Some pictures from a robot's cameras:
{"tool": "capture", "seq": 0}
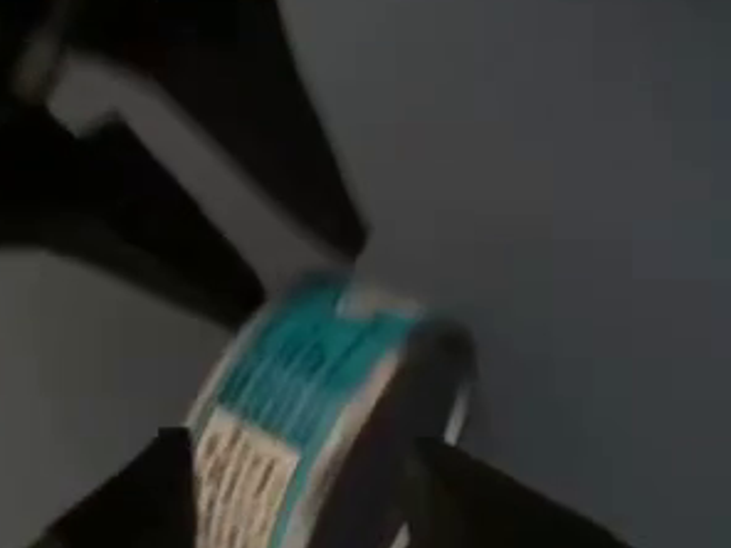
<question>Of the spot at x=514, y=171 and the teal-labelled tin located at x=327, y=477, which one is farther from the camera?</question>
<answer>the spot at x=514, y=171</answer>
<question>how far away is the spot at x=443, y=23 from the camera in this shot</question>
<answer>about 29.1 centimetres</answer>
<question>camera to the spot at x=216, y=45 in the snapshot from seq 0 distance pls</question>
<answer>about 15.5 centimetres</answer>
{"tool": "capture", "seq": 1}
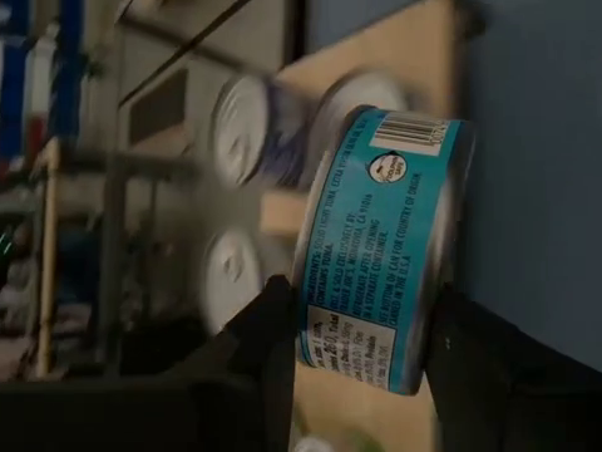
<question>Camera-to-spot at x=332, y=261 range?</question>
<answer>about 9.1 centimetres</answer>
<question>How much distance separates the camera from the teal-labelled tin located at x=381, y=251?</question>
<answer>about 8.6 centimetres</answer>
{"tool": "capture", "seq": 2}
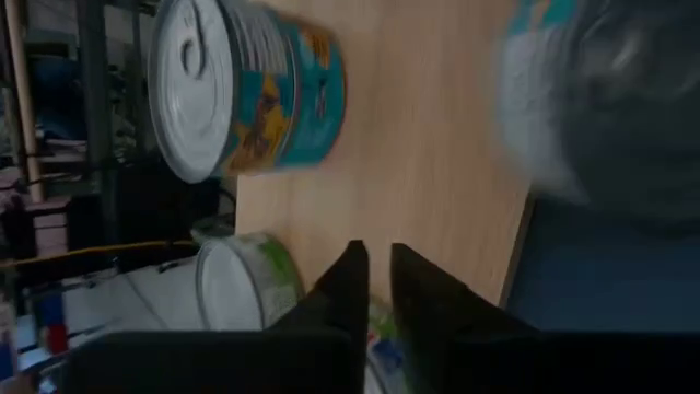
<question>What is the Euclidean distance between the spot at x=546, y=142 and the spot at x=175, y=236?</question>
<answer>about 223.6 centimetres</answer>
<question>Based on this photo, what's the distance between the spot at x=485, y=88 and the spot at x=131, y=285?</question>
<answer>about 432.2 centimetres</answer>
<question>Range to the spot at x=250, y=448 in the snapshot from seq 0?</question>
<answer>about 15.1 centimetres</answer>
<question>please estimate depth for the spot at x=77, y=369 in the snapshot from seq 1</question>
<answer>about 237.2 centimetres</answer>
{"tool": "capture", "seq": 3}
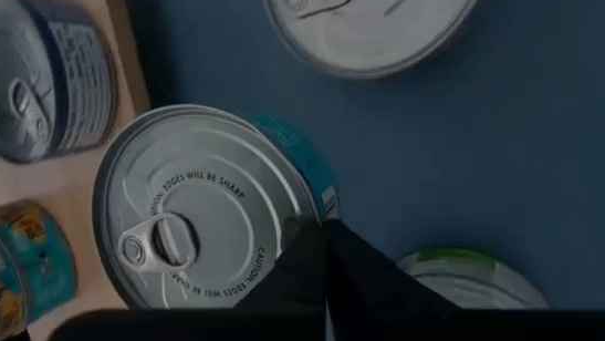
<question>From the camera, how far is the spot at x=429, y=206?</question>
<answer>about 17.2 centimetres</answer>
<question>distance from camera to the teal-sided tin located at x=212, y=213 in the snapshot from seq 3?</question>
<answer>about 11.3 centimetres</answer>
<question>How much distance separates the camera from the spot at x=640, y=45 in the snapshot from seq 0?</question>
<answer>about 26.5 centimetres</answer>
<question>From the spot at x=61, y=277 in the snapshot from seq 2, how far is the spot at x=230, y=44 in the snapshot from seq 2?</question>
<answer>about 282.7 centimetres</answer>
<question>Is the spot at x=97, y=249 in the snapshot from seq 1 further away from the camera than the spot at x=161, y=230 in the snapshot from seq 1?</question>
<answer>no</answer>
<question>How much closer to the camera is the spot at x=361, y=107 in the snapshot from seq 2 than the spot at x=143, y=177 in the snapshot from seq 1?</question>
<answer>256.8 centimetres</answer>
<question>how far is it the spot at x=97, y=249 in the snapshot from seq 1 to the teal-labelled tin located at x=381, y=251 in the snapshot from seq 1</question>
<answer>about 276.0 centimetres</answer>
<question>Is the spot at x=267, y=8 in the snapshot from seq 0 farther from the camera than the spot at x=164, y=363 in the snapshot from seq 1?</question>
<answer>no</answer>
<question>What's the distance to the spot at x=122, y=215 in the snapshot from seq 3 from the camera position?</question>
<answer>about 12.3 centimetres</answer>
